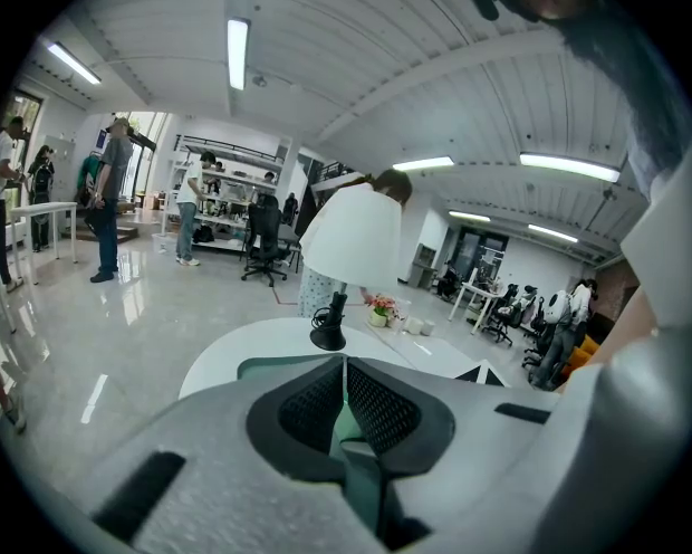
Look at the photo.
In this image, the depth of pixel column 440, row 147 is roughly 2.27 m.
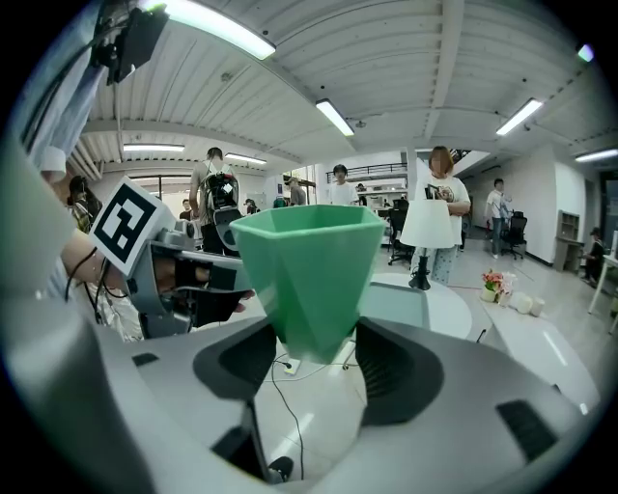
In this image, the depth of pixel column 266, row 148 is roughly 3.41 m.
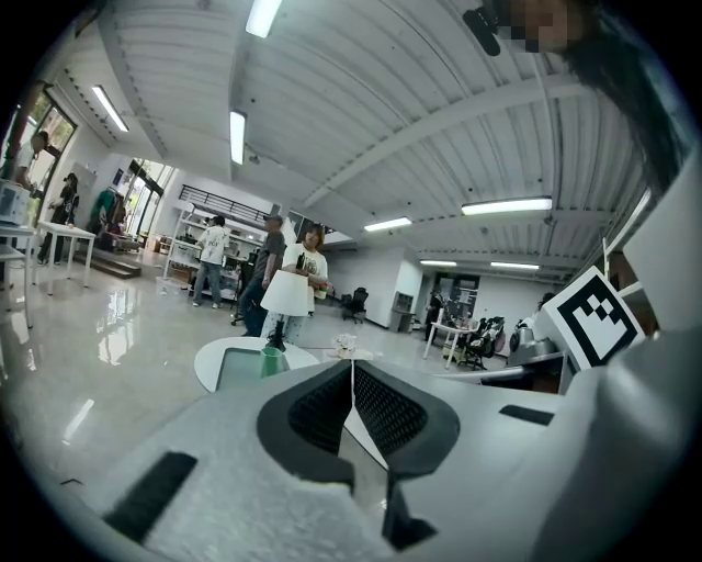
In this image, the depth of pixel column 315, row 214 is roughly 4.39 m.
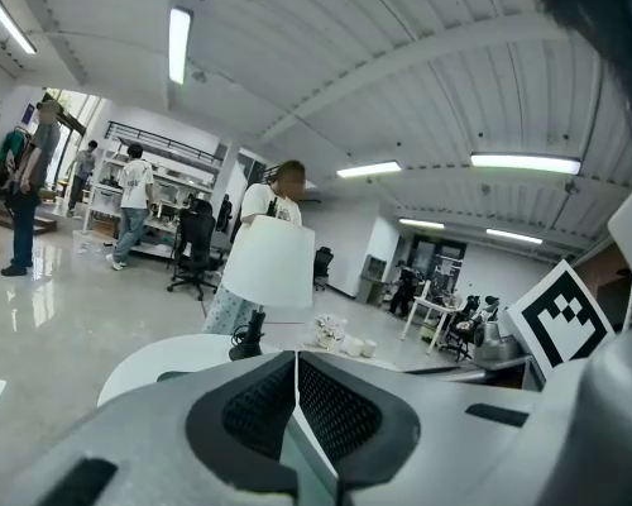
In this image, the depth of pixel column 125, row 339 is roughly 0.89 m.
